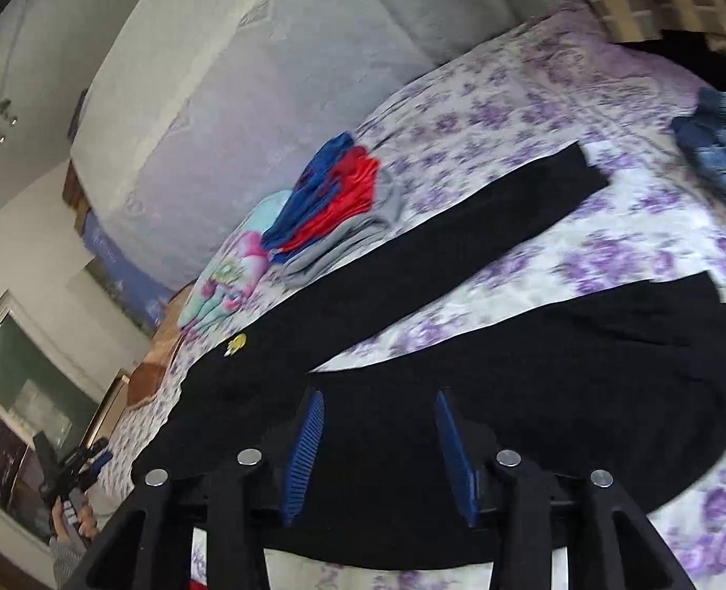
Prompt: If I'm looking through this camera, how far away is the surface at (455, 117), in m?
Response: 0.573 metres

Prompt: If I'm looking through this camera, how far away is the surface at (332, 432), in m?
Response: 0.226 metres

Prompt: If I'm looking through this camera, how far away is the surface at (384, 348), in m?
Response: 0.279 metres

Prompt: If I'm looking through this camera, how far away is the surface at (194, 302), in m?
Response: 0.855 metres

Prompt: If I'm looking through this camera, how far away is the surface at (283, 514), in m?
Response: 0.063 metres

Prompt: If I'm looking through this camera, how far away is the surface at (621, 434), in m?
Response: 0.097 metres

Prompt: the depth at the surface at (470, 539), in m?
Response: 0.111 metres

